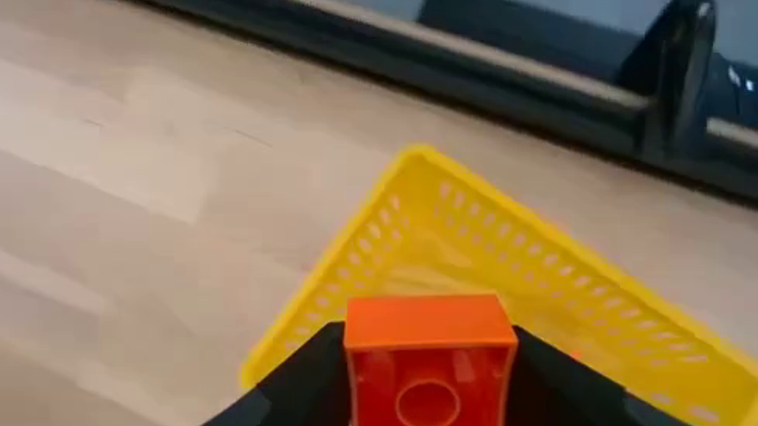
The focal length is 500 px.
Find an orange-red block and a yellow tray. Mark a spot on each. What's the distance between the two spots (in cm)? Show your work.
Orange-red block: pixel (428, 344), depth ~ 9.0 cm
Yellow tray: pixel (439, 237), depth ~ 22.7 cm
Gap across the image ~ 3.4 cm
Depth gap = 22.7 - 9.0 = 13.7 cm
Distance = sqrt(gap across the image**2 + depth gap**2) = sqrt(3.4**2 + 13.7**2) = 14.1 cm
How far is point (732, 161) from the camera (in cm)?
21.0
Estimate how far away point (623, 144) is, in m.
0.219
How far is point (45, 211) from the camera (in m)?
0.248
